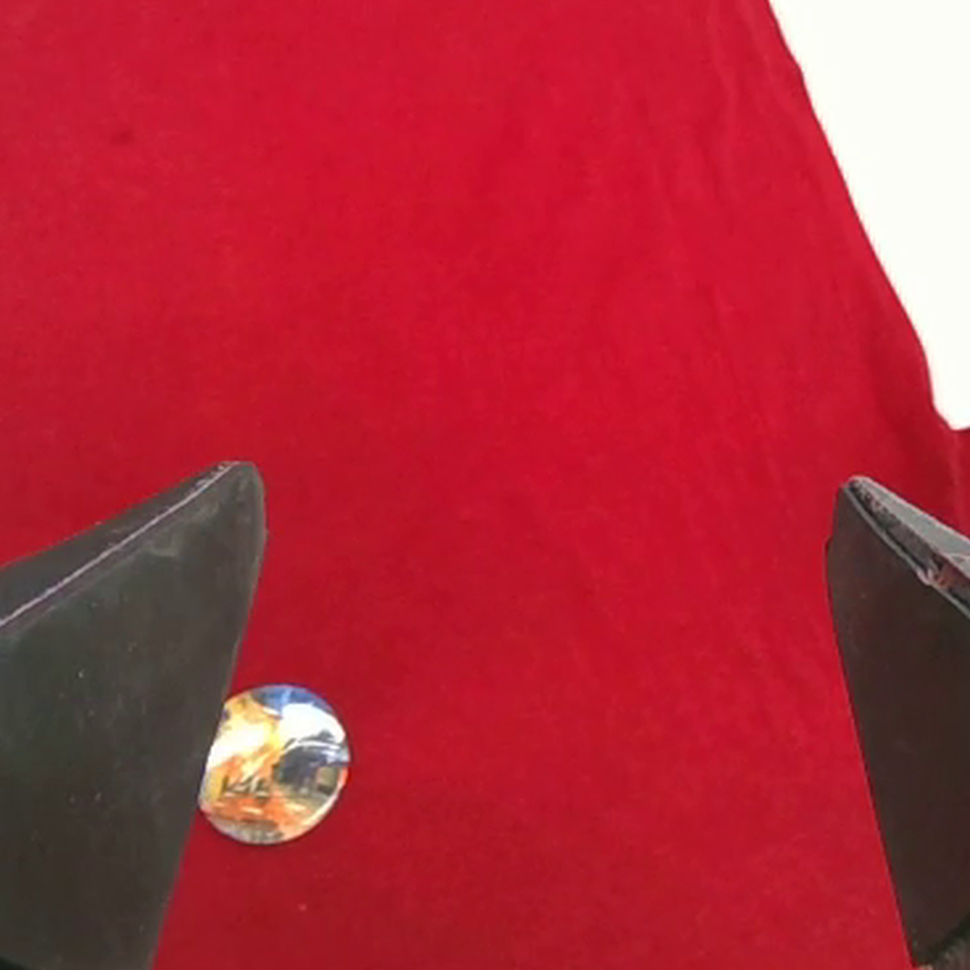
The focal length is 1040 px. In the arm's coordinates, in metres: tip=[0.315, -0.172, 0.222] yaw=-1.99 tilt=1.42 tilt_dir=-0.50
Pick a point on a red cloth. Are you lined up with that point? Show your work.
Red cloth: at (201, 109)
Where the gripper would land if lowered straight down: (238, 732)
Offset right in the image ≈ -0.053 m
Offset up in the image ≈ 0.217 m
Image right, in the arm's axes = (cos(yaw), sin(yaw)) = (cos(-1.99), sin(-1.99)) = (-0.407, -0.913)
Image up, in the arm's axes = (-sin(yaw), cos(yaw)) = (0.913, -0.407)
Move = offset right * image right + offset up * image up = -0.053 * (-0.407, -0.913) + 0.217 * (0.913, -0.407) = (0.220, -0.040) m
Target = tip + move = (0.315, -0.172) + (0.220, -0.040) = (0.535, -0.212) m
Distance to move = sqrt(0.220^2 + (-0.040)^2) = 0.224 m
Lined up (within 0.02 m)? 0.224 >= 0.02, so no
